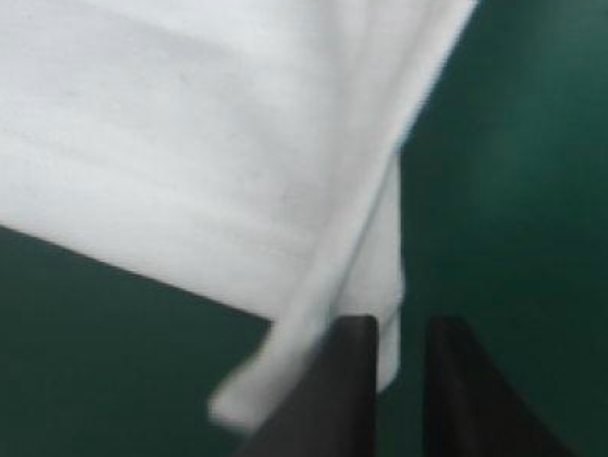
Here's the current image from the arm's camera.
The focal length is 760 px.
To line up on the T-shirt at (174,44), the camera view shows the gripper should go up.
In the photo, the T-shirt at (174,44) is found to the left of the gripper.
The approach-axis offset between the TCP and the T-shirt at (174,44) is five centimetres.
